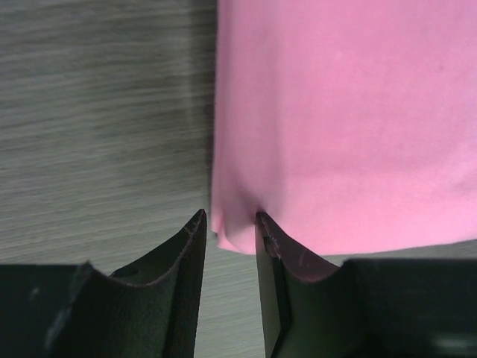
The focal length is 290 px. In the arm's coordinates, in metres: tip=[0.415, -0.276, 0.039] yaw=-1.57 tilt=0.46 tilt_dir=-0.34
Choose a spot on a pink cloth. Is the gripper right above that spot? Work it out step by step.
Pink cloth: at (346, 104)
Where the gripper would land: (230, 210)
Gap right in the picture ~ 0.050 m
Gap up in the picture ~ 0.055 m
Picture right, in the arm's axes = (cos(yaw), sin(yaw)) = (cos(-1.57), sin(-1.57)) = (0.001, -1.000)
Picture up, in the arm's axes = (-sin(yaw), cos(yaw)) = (1.000, 0.001)
Move = gap right * picture right + gap up * picture up = 0.050 * (0.001, -1.000) + 0.055 * (1.000, 0.001) = (0.055, -0.050) m
Target = tip + move = (0.415, -0.276) + (0.055, -0.050) = (0.470, -0.326) m
Length of the move = sqrt(0.055**2 + (-0.050)**2) = 0.074 m
Lined up (within 0.02 m)? 0.074 >= 0.02, so no
